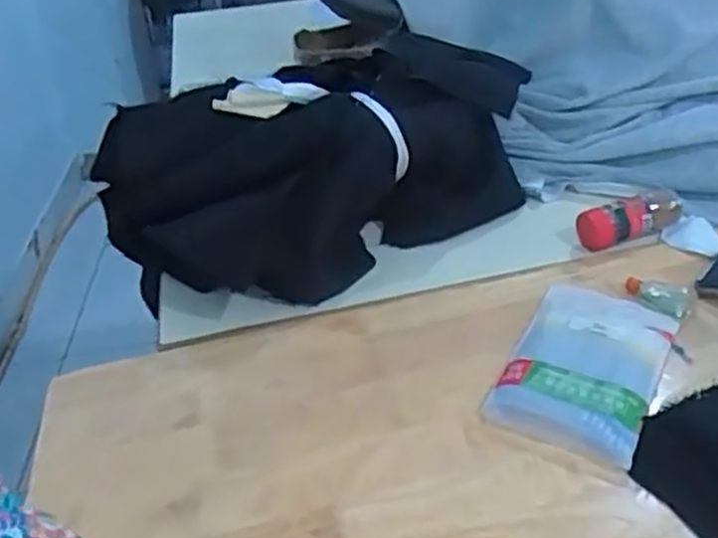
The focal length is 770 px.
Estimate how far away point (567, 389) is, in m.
0.615
